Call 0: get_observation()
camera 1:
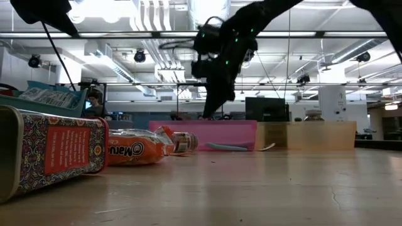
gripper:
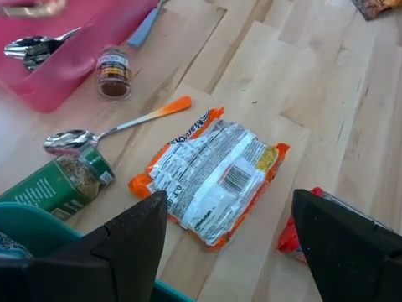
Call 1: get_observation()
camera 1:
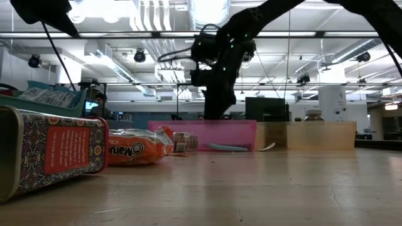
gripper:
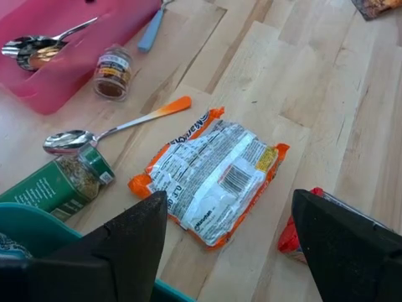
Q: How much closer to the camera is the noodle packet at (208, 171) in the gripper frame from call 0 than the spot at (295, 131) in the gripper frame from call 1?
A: 6.8 cm
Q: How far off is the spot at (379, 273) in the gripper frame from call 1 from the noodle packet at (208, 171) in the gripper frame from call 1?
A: 20.5 cm
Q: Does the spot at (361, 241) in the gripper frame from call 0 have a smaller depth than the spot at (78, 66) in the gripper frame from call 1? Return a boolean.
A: True
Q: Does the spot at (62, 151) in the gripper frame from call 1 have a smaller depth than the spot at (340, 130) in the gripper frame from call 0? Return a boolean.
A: True
